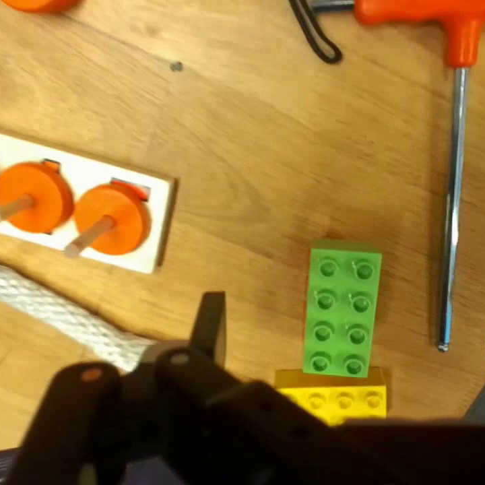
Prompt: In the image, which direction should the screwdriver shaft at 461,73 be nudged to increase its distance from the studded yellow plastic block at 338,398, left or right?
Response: right

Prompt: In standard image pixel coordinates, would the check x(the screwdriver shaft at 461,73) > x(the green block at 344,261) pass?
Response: yes

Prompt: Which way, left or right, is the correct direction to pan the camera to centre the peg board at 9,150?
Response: left

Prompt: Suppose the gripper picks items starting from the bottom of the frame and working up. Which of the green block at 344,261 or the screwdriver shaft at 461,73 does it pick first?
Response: the green block

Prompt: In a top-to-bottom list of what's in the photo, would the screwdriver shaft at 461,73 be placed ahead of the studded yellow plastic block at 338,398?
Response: yes

